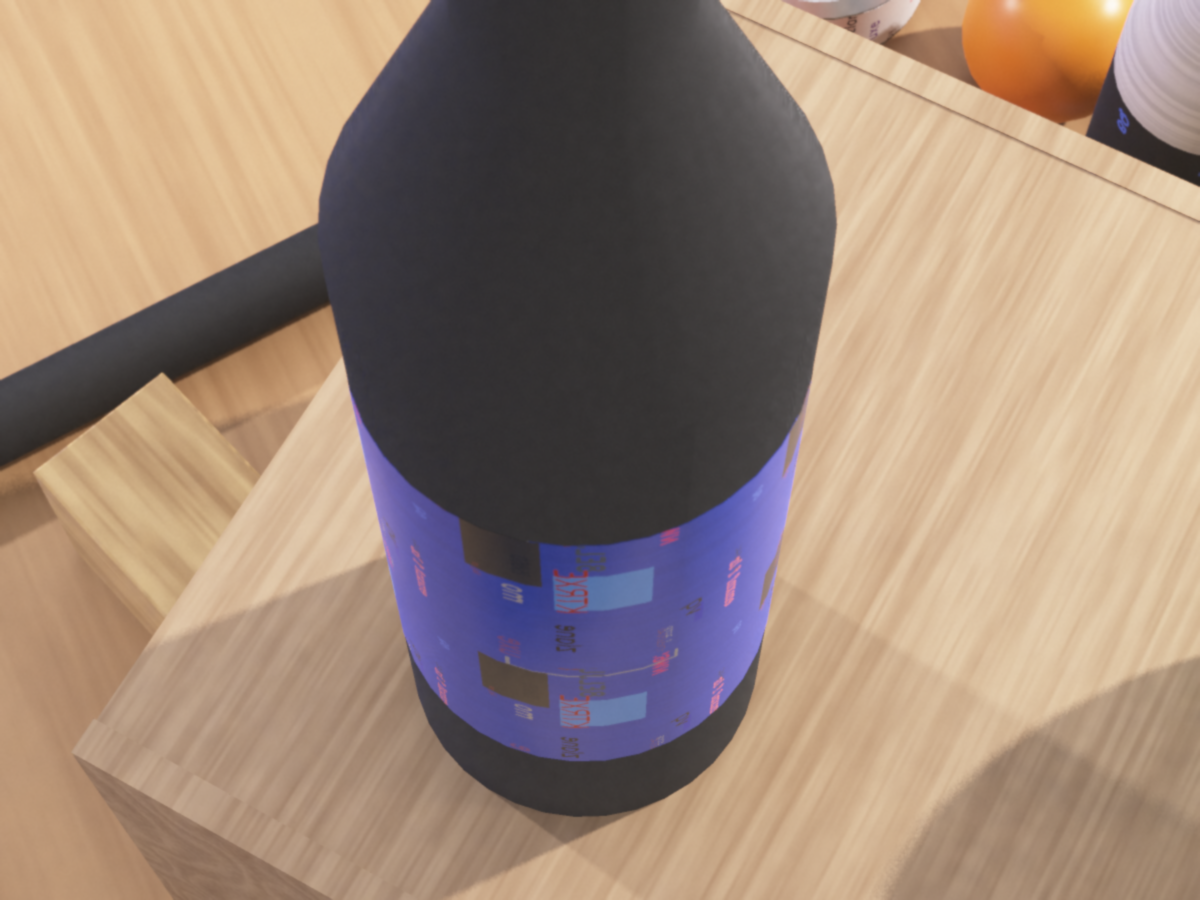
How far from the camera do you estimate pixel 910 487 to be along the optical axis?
1.701 feet

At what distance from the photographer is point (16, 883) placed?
26.87 inches

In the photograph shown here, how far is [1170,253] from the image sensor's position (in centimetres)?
54.4

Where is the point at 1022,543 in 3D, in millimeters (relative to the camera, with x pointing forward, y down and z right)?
(513, 21, 95)

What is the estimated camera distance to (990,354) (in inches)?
20.98

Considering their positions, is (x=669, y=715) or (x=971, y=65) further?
(x=971, y=65)

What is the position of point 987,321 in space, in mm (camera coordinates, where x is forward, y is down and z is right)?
(537, -30, 91)

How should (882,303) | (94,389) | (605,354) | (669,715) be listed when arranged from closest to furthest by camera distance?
(605,354), (669,715), (882,303), (94,389)

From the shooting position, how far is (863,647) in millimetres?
502

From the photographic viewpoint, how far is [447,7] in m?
0.284

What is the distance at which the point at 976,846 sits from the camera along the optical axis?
483 millimetres

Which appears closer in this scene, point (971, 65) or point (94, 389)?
point (94, 389)

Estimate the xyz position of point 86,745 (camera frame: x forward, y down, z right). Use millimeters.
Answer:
(492, 64, -111)

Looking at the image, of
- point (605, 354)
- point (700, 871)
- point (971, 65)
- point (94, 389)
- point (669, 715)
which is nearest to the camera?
point (605, 354)

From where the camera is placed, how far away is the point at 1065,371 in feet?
1.742

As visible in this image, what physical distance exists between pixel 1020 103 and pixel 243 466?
29.1 centimetres

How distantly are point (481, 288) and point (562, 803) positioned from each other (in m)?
0.200

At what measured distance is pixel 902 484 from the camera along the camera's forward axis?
519 millimetres

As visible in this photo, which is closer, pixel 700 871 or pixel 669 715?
pixel 669 715

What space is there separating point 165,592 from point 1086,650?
278mm

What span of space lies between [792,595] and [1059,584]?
0.196 ft

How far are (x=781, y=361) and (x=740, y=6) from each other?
0.883 feet

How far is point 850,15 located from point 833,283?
26.3cm
